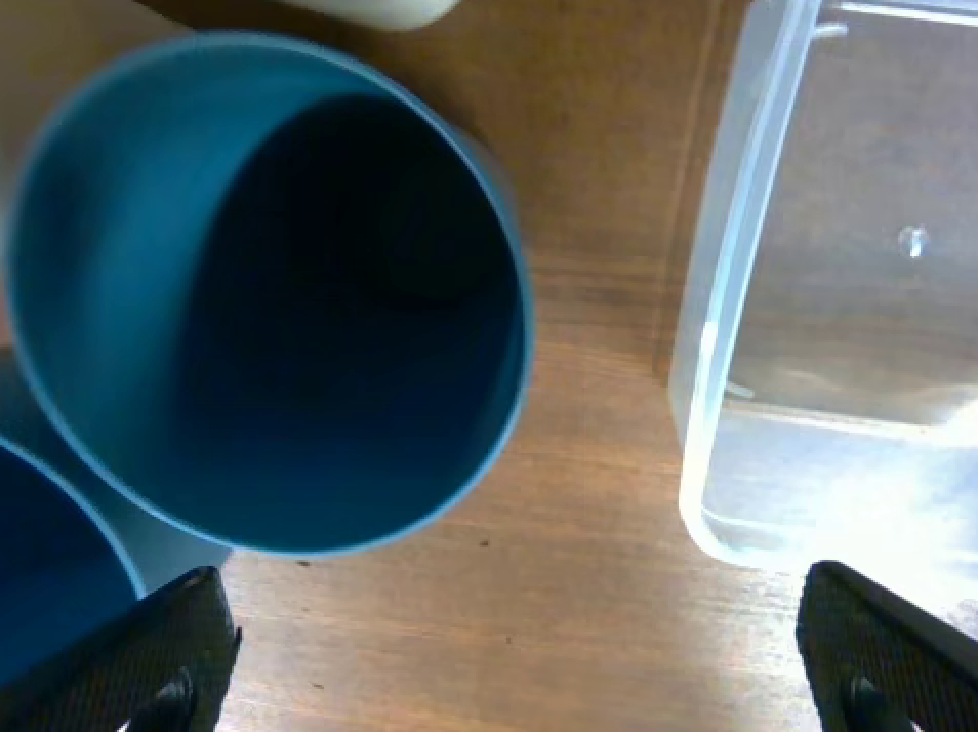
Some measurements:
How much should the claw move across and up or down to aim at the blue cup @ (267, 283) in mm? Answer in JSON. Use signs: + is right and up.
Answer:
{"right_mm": -76, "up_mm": 6}
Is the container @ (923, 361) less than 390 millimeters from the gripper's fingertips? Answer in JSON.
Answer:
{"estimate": true}
